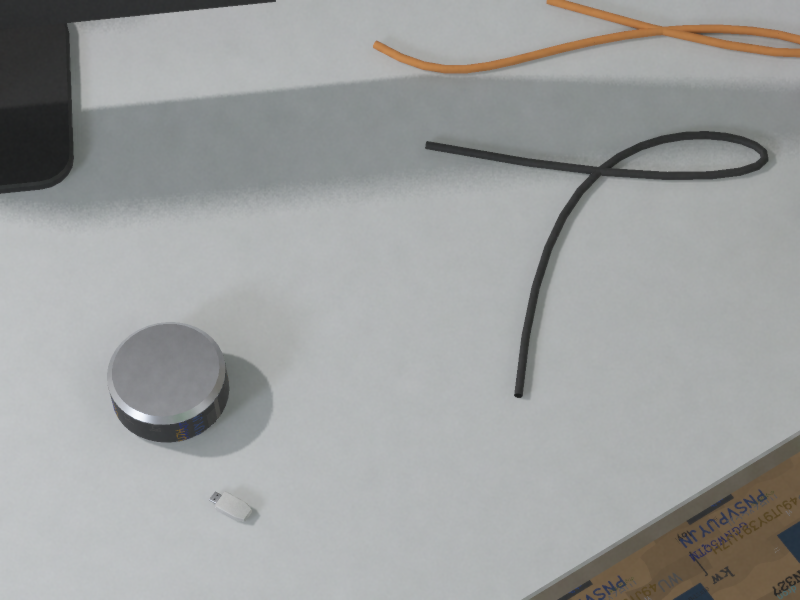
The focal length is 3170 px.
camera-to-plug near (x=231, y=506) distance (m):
2.23
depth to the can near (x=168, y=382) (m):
2.25
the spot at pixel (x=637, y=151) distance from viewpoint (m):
2.37
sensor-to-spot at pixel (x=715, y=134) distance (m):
2.38
